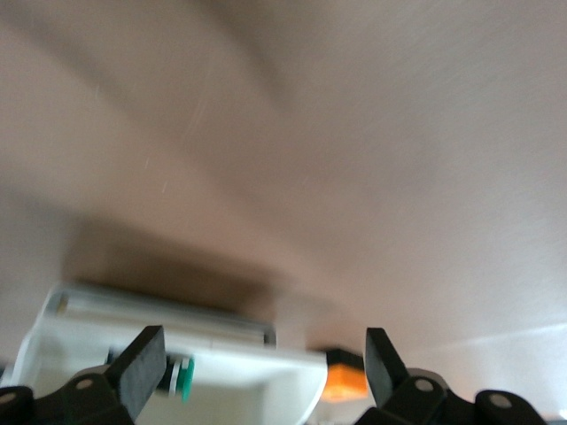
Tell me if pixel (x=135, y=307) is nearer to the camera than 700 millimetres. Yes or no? Yes.
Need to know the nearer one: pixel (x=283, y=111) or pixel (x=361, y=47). pixel (x=361, y=47)
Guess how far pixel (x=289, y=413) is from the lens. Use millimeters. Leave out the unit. 437
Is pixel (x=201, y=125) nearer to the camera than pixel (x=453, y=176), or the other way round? pixel (x=201, y=125)
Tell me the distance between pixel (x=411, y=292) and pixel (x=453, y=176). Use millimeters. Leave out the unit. 195
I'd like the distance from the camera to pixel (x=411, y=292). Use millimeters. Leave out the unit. 404
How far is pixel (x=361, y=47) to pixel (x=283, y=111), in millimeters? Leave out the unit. 57
